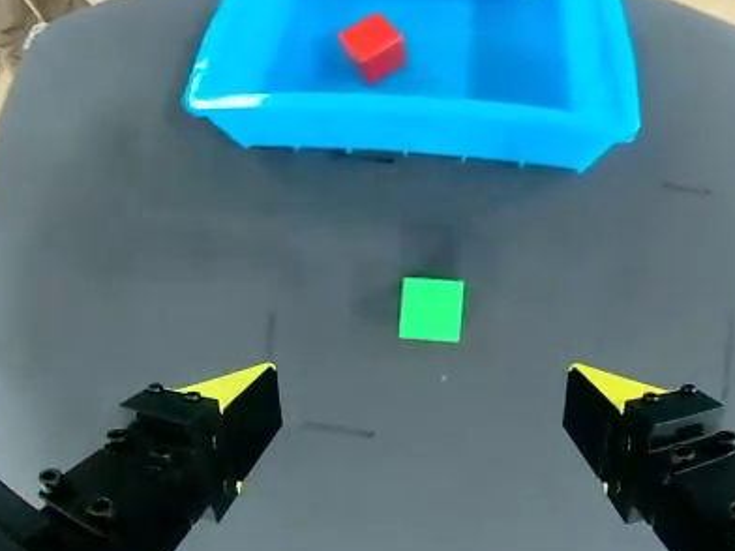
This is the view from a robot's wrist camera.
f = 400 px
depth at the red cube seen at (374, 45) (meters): 0.202
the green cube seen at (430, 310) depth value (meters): 0.190
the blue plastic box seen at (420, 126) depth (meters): 0.178
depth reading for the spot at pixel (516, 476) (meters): 0.201
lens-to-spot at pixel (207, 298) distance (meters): 0.239
